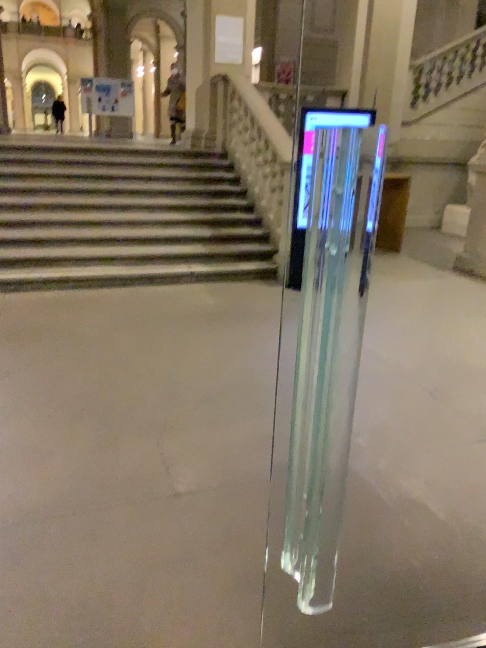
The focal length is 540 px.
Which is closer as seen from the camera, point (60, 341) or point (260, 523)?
point (260, 523)

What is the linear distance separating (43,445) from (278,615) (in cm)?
152

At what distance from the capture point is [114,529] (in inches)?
86.1

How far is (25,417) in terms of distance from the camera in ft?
9.91

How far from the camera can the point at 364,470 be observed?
2.69m

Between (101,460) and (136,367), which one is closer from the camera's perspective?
(101,460)

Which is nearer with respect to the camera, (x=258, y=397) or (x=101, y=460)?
(x=101, y=460)

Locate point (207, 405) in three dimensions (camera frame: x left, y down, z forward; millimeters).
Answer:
(210, 537, 3270)

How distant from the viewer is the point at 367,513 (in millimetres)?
2354

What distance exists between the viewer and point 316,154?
1.14 metres

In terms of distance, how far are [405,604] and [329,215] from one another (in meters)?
1.48

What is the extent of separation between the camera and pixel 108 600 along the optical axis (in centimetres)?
184

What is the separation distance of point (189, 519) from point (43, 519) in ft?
1.98

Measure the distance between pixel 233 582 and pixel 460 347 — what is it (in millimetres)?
3150

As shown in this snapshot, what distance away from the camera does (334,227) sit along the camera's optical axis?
1.15 meters

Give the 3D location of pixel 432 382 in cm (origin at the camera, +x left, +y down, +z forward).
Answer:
(-133, 46, 375)

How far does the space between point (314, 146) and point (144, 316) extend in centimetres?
380

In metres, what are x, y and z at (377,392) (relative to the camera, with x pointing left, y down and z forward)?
(-0.91, 0.51, 3.62)

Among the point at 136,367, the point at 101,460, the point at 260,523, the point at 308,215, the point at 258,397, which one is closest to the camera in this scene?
the point at 308,215

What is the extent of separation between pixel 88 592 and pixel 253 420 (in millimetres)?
1413

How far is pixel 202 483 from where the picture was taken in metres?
2.51

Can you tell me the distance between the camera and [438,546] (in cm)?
217

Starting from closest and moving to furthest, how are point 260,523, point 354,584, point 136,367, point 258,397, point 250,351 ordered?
point 354,584 → point 260,523 → point 258,397 → point 136,367 → point 250,351
